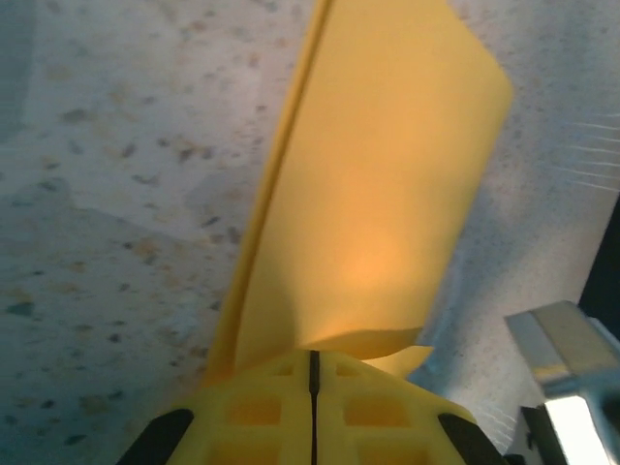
The planar move that aligns the end effector with the yellow slab at (399, 101) is 2.2 centimeters right and 5.8 centimeters up.
The remaining forward travel before the fingers are even with the yellow slab at (399, 101) is 3.8 centimeters.
